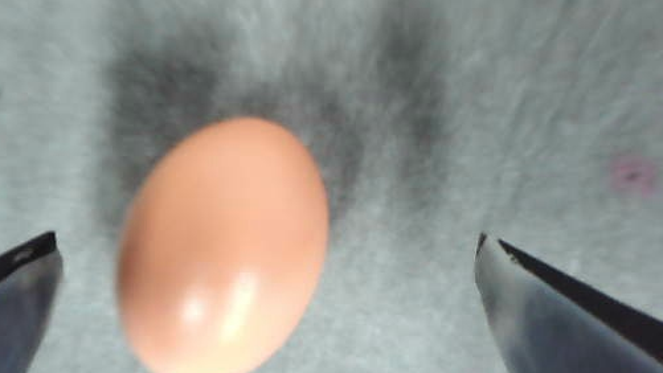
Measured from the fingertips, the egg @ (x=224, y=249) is 0.019 meters away.
